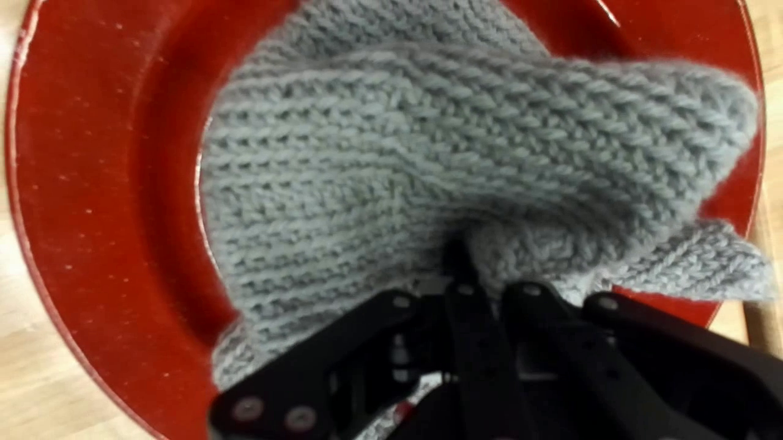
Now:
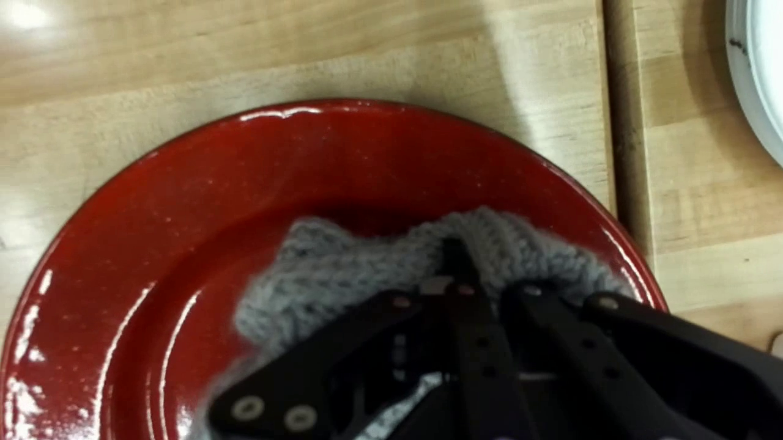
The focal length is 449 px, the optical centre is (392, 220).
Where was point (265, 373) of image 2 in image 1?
on the gripper
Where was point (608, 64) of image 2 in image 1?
out of view
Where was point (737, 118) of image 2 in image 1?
out of view
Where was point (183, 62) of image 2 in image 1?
out of view
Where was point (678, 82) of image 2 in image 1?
out of view
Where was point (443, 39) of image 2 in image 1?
out of view
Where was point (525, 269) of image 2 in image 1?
moved
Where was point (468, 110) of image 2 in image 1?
out of view
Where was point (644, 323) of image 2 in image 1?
on the gripper
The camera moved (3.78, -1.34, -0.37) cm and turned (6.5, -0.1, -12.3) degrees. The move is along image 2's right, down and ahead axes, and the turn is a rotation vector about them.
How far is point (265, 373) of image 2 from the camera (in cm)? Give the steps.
Match in image 1: it moves with the camera, so can't triangulate
Estimated depth ~ 9.2 cm
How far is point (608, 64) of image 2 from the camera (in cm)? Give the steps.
Match in image 1: out of view, so can't triangulate
Estimated depth ~ 17.7 cm
